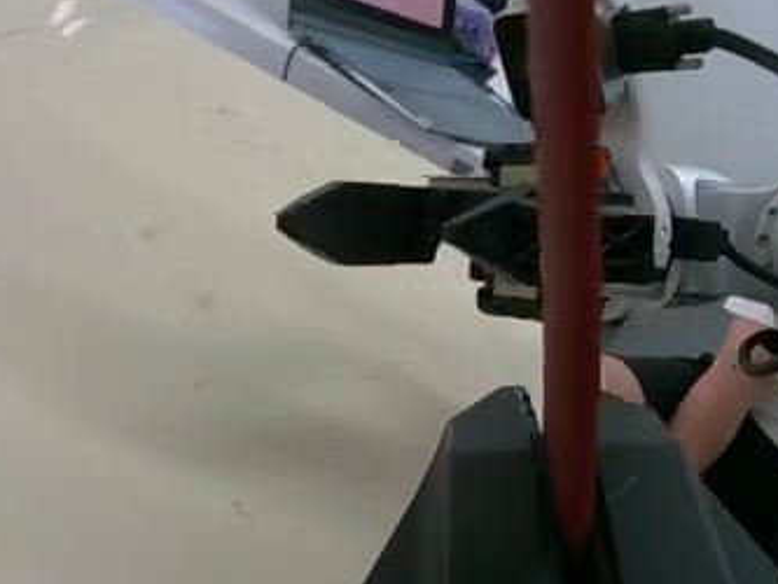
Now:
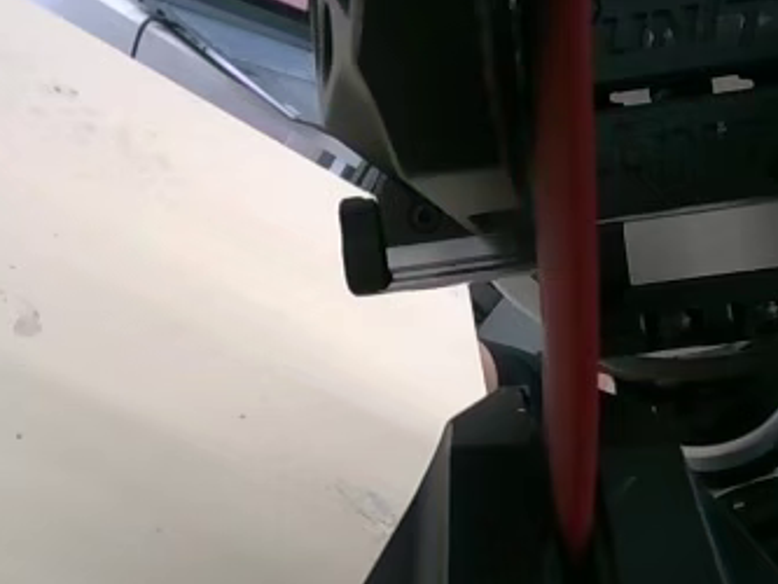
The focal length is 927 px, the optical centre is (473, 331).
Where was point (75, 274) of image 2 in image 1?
[238, 263]
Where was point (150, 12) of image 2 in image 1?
[299, 38]
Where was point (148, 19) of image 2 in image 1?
[297, 45]
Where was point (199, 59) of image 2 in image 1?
[342, 79]
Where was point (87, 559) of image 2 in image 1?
[250, 478]
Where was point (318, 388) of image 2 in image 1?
[440, 361]
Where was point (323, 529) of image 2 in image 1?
hidden
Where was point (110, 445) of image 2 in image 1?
[267, 396]
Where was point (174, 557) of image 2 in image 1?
[316, 482]
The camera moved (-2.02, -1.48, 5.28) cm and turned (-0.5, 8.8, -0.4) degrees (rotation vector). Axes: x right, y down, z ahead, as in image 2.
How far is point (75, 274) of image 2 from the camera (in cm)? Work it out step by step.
Match in image 1: (238, 263)
Lens distortion: small
Corrected for the turn = (238, 263) rotated by (0.5, -8.8, 0.4) degrees = (79, 249)
Shift in y = 249 - 274 = -25 px
Pixels from centre = 249 - 331 = -82 px
Depth = (focal length * move down - pixels from centre * move ahead) / shift = (927 * (-1.48) - (-82) * 5.28) / (-25) = (-1371.96 - (-432.96)) / (-25) = -939 / (-25) = 37.6 cm
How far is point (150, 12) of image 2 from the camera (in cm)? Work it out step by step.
Match in image 1: (299, 38)
Lens distortion: small
Corrected for the turn = (299, 38) rotated by (0.5, -8.8, 0.4) degrees = (147, 15)
Shift in x = 147 - 150 = -3 px, too small to triangulate
Depth ~ 92.5 cm
